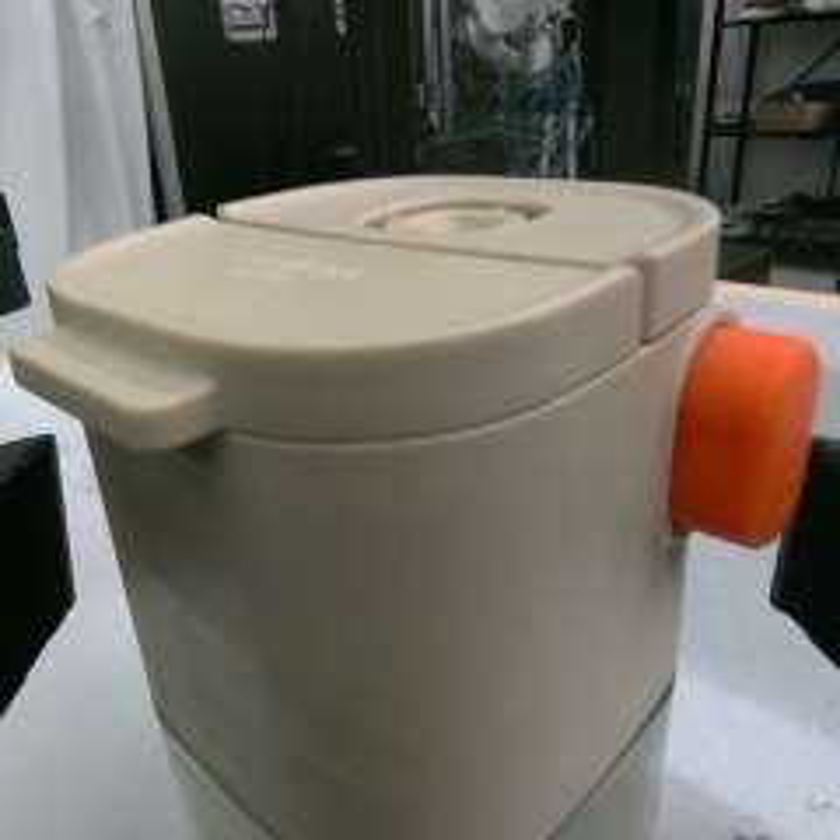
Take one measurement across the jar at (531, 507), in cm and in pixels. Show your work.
True size ≈ 5.6 cm
Opposite edges: (106, 507), (792, 507)
Size in pixels = 792 − 106 = 686 px
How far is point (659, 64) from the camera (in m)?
2.107
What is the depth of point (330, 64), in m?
2.057
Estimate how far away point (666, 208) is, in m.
0.075
